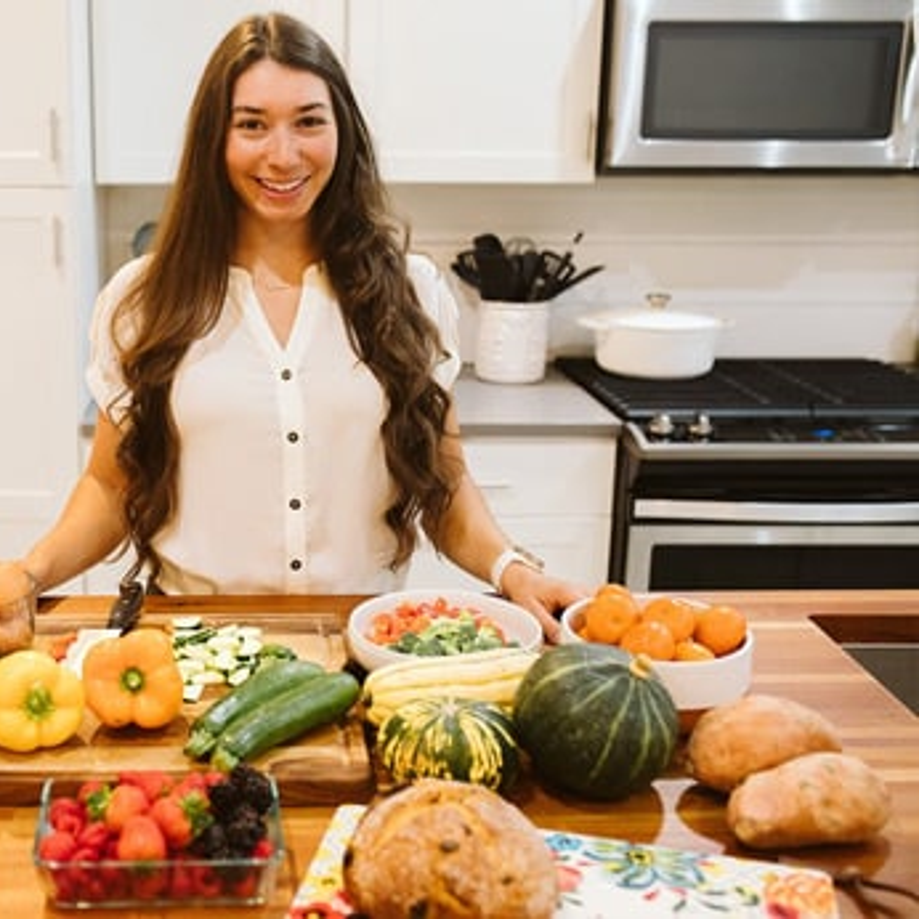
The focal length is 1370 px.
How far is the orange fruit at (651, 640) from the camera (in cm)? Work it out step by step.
Endpoints: (619, 643), (676, 643)
Physical size ≈ 6.2 cm
Size in pixels = 676 - 619 = 57 px
Depth = focal length × physical size / size in pixels = 1370 × 6.2 / 57 = 149.0 cm
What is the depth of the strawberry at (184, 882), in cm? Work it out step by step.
Endpoints: (180, 860), (180, 900)
Physical size ≈ 3.4 cm
Size in pixels = 900 - 860 = 40 px
Depth = focal length × physical size / size in pixels = 1370 × 3.4 / 40 = 116.5 cm
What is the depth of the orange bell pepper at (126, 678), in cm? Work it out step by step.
Endpoints: (81, 677), (181, 677)
Physical size ≈ 10.5 cm
Size in pixels = 181 - 81 = 100 px
Depth = focal length × physical size / size in pixels = 1370 × 10.5 / 100 = 143.8 cm
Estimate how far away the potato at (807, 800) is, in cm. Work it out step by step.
Endpoints: (726, 806), (889, 795)
Physical size ≈ 15.1 cm
Size in pixels = √((889 - 726)² + (806 - 795)²) = 163 px
Depth = focal length × physical size / size in pixels = 1370 × 15.1 / 163 = 126.9 cm
